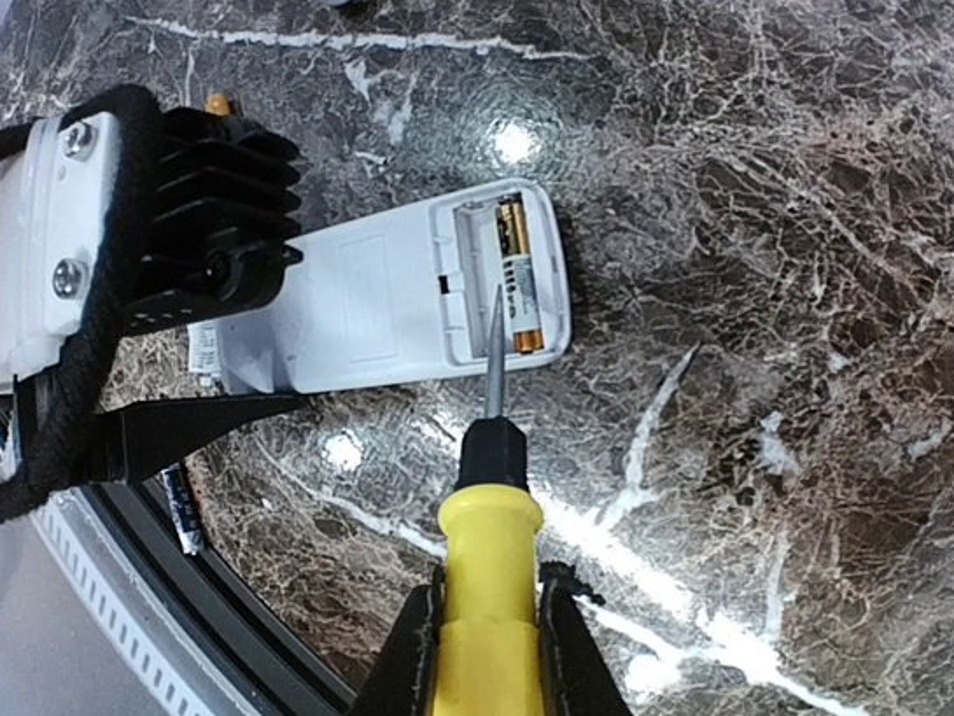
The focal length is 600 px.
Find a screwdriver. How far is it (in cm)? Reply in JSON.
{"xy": [491, 519], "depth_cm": 9.5}
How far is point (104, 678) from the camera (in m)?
0.26
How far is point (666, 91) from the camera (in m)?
0.17
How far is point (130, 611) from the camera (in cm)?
25.0
